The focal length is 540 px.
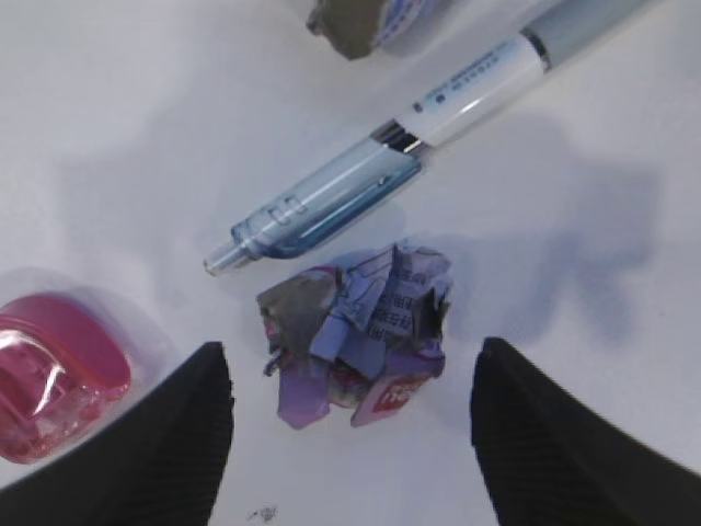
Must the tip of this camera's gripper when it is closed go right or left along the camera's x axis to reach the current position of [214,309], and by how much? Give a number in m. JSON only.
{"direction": "left", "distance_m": 0.037}

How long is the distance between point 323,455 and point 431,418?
3.3 cm

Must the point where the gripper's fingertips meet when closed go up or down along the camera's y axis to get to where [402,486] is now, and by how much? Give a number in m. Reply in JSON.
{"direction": "down", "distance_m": 0.045}

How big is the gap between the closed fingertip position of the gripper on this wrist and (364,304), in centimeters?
1.3

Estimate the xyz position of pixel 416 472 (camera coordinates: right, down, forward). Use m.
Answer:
(0.018, 0.066, 0.155)

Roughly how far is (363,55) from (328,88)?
0.064 ft

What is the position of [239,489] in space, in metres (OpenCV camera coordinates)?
(-0.033, 0.073, 0.160)

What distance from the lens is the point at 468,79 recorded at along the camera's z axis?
12.3 centimetres

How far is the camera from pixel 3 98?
0.458 feet

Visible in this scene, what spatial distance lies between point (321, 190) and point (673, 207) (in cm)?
8.8

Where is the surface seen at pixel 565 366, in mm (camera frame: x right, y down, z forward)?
(58, 34, 146)

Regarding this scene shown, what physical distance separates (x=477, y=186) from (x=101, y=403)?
0.366 ft

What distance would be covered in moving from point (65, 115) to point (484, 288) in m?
0.118

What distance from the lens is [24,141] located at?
5.58 inches

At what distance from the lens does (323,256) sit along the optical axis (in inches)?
5.64

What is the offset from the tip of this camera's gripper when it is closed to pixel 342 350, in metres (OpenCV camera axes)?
(-0.001, 0.001, 0.009)

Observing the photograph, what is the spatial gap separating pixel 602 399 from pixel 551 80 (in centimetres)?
8.6

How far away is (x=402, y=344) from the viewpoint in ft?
0.385

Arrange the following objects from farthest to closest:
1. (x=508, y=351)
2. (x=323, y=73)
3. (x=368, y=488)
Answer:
(x=368, y=488), (x=323, y=73), (x=508, y=351)

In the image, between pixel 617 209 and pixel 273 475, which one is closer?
pixel 617 209

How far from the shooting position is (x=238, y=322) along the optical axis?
149 mm

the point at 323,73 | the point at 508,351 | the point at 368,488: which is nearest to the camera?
the point at 508,351

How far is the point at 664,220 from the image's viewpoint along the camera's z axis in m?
0.137

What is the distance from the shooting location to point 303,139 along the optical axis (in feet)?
0.451

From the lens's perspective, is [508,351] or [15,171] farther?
[15,171]

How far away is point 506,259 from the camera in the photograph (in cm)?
14.1
